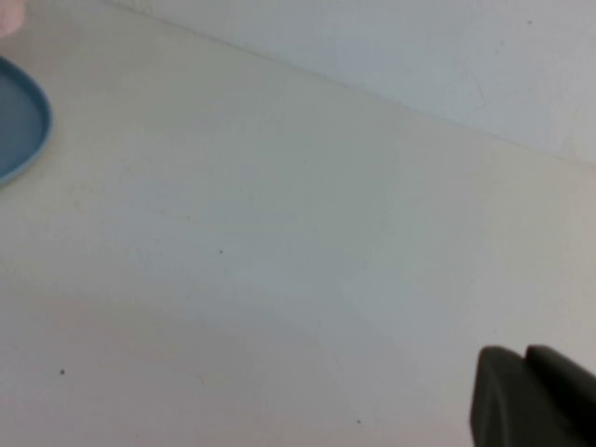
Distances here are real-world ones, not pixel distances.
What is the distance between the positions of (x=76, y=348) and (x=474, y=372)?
21.4 cm

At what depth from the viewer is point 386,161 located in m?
0.47

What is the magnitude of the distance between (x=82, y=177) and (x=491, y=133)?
0.40 metres

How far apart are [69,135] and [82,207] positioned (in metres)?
0.07

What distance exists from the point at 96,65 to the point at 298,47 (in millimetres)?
186

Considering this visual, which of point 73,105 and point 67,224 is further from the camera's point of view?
point 73,105

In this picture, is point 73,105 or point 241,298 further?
point 73,105

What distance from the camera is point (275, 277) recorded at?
1.070 ft

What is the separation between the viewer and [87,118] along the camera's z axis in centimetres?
37.5

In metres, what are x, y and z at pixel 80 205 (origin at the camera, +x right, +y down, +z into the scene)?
(-0.120, -0.017, 0.316)

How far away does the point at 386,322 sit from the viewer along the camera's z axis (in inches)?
13.04

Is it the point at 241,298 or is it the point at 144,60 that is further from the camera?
the point at 144,60

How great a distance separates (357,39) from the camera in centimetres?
51.5

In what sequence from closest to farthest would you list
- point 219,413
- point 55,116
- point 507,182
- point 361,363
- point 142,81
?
1. point 219,413
2. point 361,363
3. point 55,116
4. point 142,81
5. point 507,182

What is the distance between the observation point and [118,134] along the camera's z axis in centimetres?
37.5

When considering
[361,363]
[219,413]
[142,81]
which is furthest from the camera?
[142,81]

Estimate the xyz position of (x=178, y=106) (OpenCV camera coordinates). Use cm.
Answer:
(-8.8, -9.6, 42.3)

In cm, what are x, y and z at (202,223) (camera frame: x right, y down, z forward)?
(-5.6, -0.7, 33.9)

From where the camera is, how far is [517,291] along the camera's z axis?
0.40 meters

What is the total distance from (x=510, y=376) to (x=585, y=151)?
1.781 feet

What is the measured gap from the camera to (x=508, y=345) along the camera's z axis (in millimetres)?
355

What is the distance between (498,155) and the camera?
54.5 cm

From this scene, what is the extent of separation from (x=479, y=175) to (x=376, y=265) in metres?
0.19
